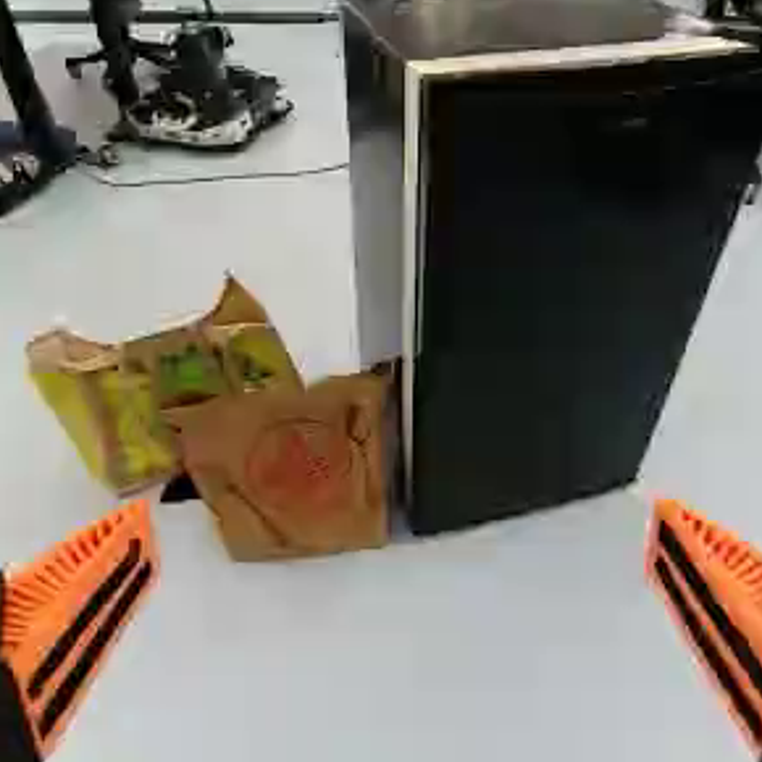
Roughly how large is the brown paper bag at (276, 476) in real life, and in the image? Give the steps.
Real size ≈ 30.9 cm
Edges: (198, 491), (387, 456)
Apparent size = √((387 − 198)² + (491 − 456)²) = 192 px
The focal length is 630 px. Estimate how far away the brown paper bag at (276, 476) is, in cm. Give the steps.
Distance from the camera = focal length × real size / apparent size = 630 × 30.9 / 192 = 101.4 cm
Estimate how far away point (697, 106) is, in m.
0.718
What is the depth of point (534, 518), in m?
1.164
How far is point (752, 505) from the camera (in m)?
1.187
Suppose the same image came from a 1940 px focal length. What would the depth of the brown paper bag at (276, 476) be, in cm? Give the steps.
Distance from the camera = focal length × real size / apparent size = 1940 × 30.9 / 192 = 312.2 cm
